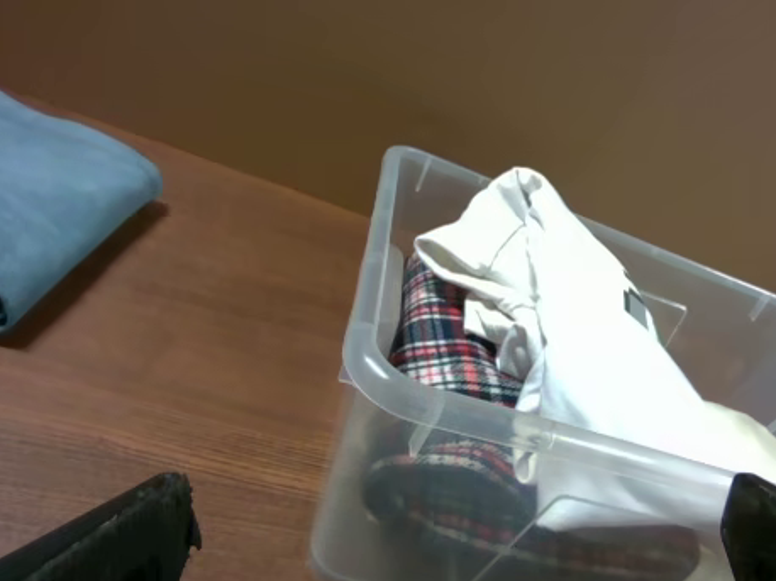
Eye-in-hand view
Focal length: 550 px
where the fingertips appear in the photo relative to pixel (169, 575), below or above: Above.
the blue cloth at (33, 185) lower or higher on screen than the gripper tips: Higher.
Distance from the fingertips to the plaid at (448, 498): 0.126 m.
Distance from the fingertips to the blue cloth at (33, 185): 0.372 m.
